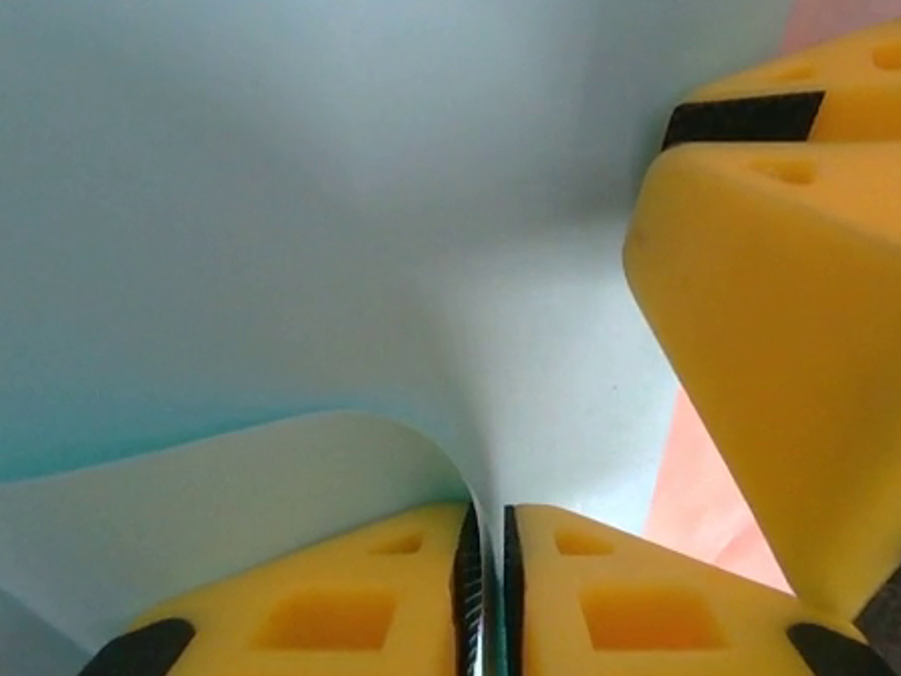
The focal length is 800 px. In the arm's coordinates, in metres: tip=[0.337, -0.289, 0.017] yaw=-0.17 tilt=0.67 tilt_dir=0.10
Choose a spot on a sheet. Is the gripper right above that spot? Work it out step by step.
Sheet: pixel (315, 103)
Going straight down, the gripper lands at: (483, 536)
Error right in the picture ≈ -0.018 m
Error up in the picture ≈ 0.052 m
Picture right, in the arm's axes = (cos(yaw), sin(yaw)) = (cos(-0.17), sin(-0.17)) = (0.986, -0.169)
Picture up, in the arm's axes = (-sin(yaw), cos(yaw)) = (0.169, 0.986)
Move = error right * picture right + error up * picture up = -0.018 * (0.986, -0.169) + 0.052 * (0.169, 0.986) = (-0.009, 0.054) m
Target = tip + move = (0.337, -0.289) + (-0.009, 0.054) = (0.328, -0.235) m
Length of the move = sqrt((-0.009)^2 + 0.054^2) = 0.055 m
Lined up (within 0.02 m)? 0.055 >= 0.02, so no
